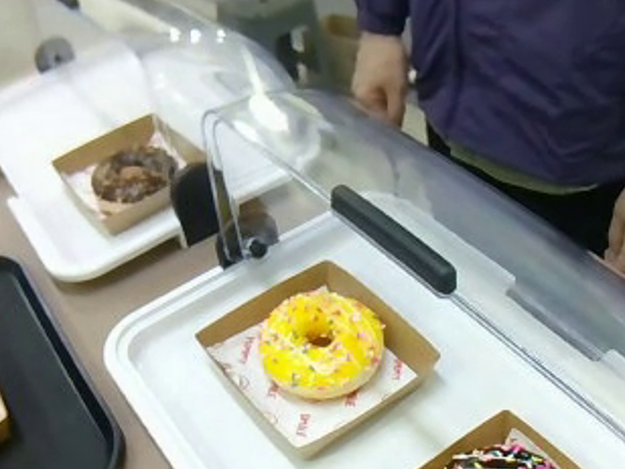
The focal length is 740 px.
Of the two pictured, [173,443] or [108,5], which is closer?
[173,443]

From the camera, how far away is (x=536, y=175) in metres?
0.690

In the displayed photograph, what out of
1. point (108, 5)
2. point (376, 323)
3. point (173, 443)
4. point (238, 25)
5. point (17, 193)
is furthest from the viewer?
point (238, 25)

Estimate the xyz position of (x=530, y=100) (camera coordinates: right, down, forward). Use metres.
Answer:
(0.194, -0.124, 0.636)

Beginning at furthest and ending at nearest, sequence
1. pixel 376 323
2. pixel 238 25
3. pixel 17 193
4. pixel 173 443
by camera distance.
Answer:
pixel 238 25 > pixel 17 193 > pixel 376 323 > pixel 173 443

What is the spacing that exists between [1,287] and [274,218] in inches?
11.02

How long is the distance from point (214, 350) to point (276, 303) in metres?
0.064

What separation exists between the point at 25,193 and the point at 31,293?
18.0cm

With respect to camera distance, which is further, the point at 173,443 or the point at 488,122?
the point at 488,122

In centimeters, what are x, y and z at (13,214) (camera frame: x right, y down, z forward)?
(-33.5, -3.0, 78.0)

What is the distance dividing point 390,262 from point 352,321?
0.350ft

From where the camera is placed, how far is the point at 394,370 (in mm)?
536

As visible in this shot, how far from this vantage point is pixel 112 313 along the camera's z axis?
2.076 ft

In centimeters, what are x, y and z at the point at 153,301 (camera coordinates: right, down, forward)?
(-14.1, 5.7, 63.8)

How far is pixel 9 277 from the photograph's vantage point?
2.265 feet

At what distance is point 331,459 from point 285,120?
24.5 centimetres

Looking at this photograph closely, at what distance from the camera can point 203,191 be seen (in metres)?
0.678

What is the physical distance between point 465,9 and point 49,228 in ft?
1.522

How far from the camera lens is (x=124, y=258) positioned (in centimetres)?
65.7

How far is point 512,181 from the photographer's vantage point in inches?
28.73

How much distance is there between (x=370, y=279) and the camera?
2.012 ft

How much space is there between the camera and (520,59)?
2.021 feet

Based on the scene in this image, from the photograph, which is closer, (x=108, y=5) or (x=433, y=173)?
(x=433, y=173)
